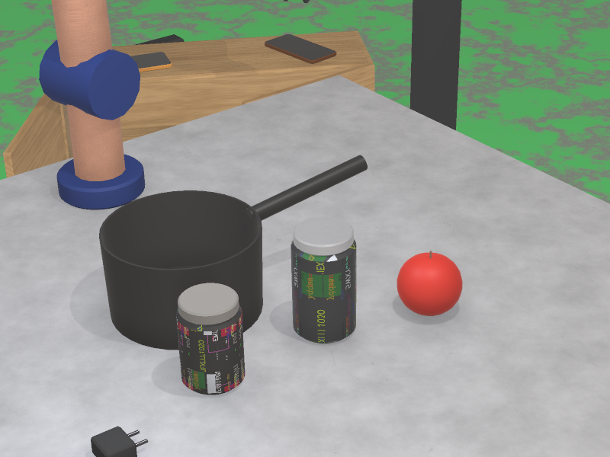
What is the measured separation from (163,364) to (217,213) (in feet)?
0.778

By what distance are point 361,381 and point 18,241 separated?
576mm

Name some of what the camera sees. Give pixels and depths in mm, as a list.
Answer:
- charger [115, 443]: 1308 mm

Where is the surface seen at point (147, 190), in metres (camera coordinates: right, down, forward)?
(-0.237, -0.058, 1.863)

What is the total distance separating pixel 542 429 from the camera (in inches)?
53.16

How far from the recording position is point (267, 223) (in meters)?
1.765

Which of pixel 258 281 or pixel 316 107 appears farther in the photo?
pixel 316 107

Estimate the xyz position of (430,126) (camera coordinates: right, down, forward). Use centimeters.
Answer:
(20.7, -16.9, 204.4)

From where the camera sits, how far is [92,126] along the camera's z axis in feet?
5.809

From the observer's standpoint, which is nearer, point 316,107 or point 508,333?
point 508,333

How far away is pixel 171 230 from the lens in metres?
1.630

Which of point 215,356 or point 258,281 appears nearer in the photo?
point 215,356

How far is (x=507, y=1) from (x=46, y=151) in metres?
3.176

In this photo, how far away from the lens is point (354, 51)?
8.472 ft

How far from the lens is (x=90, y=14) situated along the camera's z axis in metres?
1.691

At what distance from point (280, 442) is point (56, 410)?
0.261 metres

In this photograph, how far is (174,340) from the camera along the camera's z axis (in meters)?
1.488

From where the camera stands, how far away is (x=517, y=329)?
4.989ft
